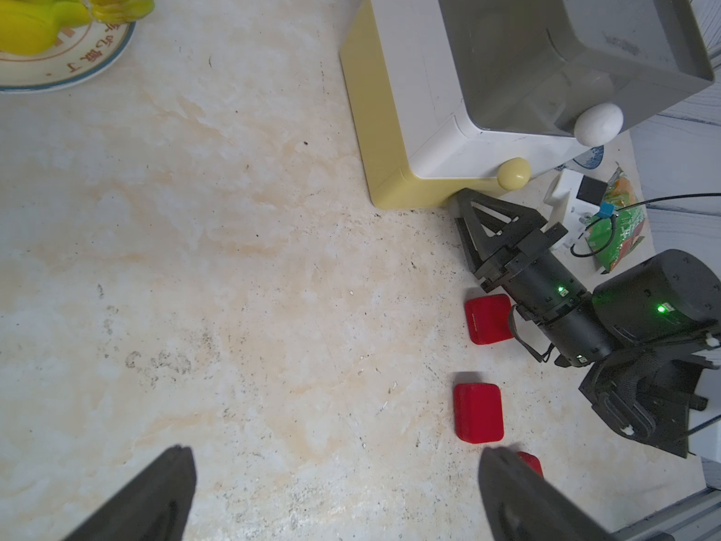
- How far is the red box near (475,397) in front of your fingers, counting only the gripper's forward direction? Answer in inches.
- 7.3 in
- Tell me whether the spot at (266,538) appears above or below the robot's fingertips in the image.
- Below
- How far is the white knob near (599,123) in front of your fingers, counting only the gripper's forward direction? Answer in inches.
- 7.5 in
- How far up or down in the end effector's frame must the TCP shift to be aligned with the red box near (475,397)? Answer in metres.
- Down 0.175 m
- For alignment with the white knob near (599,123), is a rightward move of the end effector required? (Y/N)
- Y
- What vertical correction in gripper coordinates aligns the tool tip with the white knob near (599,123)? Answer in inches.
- Up 3.1 in
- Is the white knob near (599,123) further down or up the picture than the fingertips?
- Up
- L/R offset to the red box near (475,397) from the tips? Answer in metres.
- Right 0.164 m
